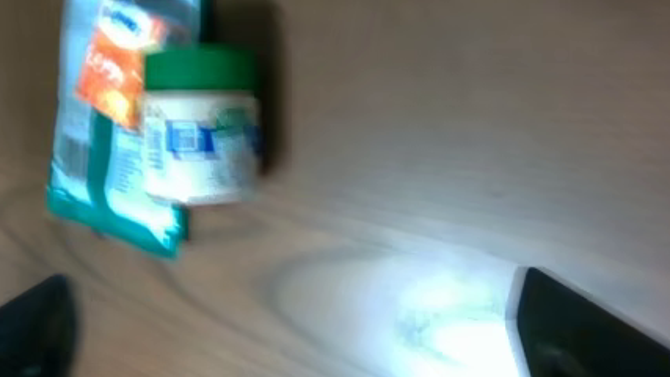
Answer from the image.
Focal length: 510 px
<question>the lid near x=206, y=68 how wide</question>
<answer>2.3 cm.</answer>
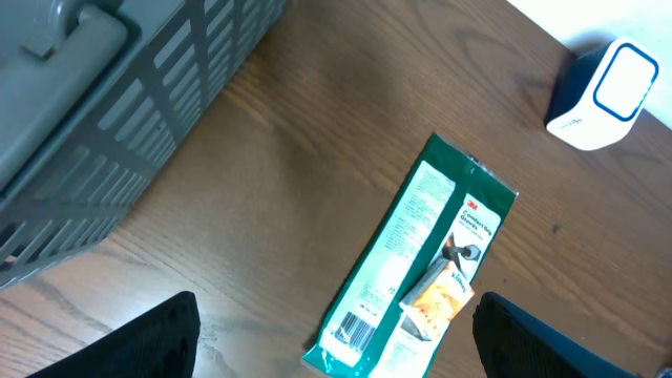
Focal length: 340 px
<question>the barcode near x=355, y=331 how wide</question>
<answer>3.6 cm.</answer>
